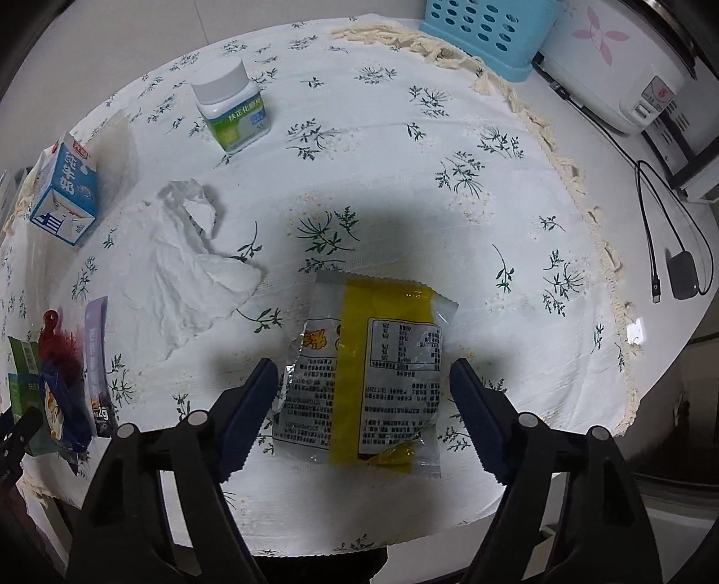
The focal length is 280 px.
Operator: how far away is the yellow-and-silver snack wrapper at pixel (364, 382) from the camera in this shot
Answer in a sentence.
Robot: That's 4.6in.
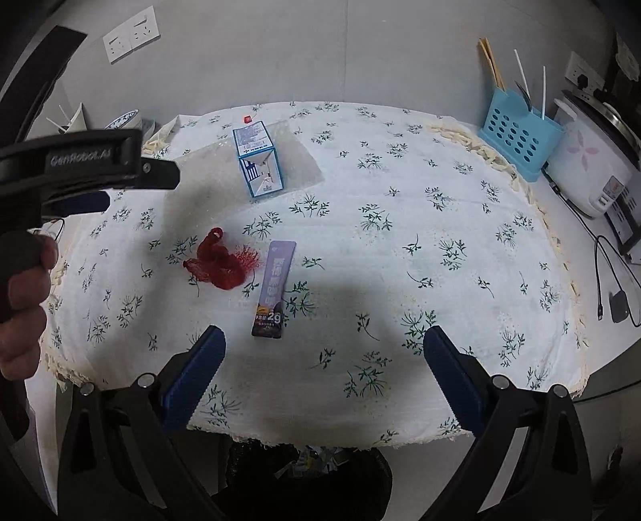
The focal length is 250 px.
Operator: how far away is the purple wrapper at pixel (277, 289) from the camera in this shot
Answer in a sentence.
Robot: That's 9.0in.
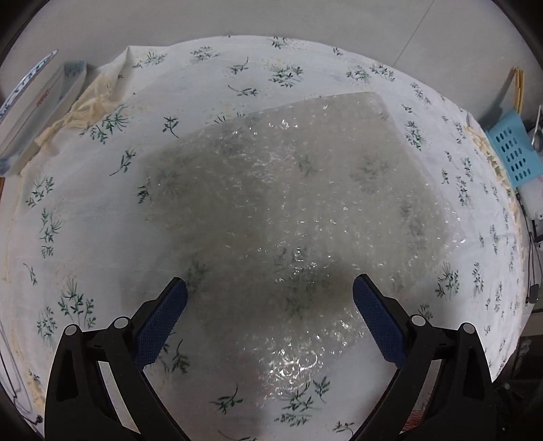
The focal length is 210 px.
Operator: how far away is the spot at (169, 210) from the camera in this shot
Answer in a sentence.
Robot: That's 4.9in.
